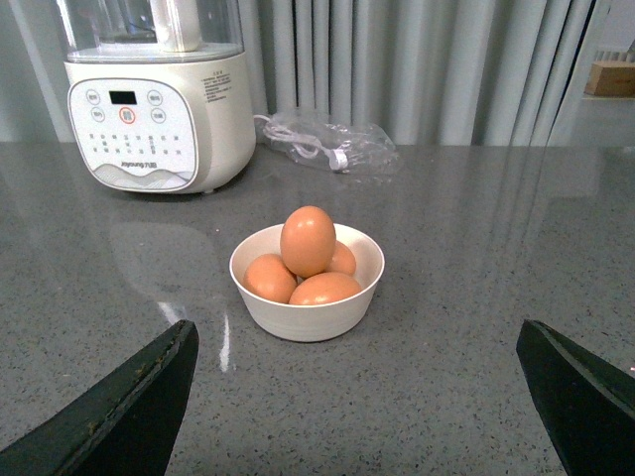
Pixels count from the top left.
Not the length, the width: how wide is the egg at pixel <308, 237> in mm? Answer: The real width of the egg at pixel <308, 237> is roughly 41 millimeters.
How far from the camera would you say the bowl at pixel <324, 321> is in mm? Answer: The distance from the camera to the bowl at pixel <324, 321> is 277 millimeters.
